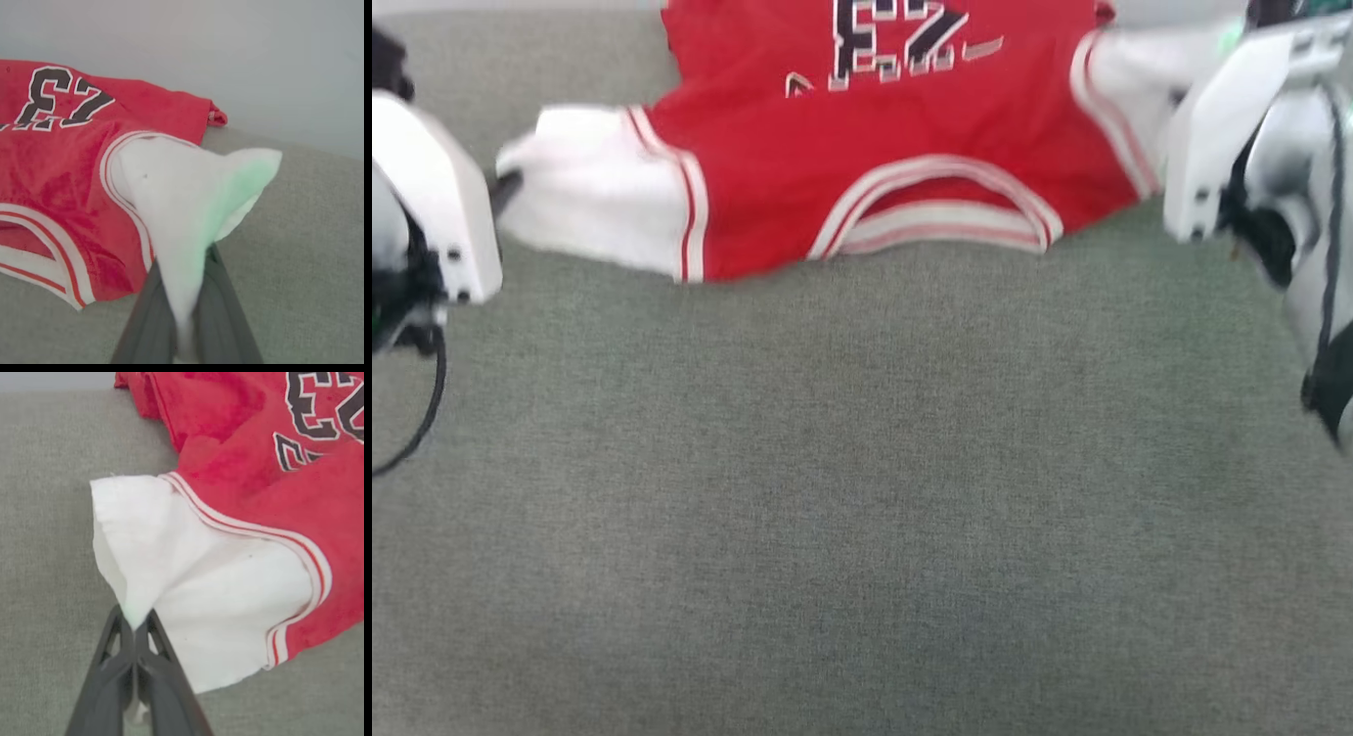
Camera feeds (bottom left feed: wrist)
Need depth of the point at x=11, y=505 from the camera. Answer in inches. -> 9.3
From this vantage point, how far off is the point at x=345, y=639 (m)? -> 0.239
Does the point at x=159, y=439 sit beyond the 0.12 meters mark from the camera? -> yes
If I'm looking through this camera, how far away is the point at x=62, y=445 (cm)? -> 26.8
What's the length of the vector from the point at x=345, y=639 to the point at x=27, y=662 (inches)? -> 8.6
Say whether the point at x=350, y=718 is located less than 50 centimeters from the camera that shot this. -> yes
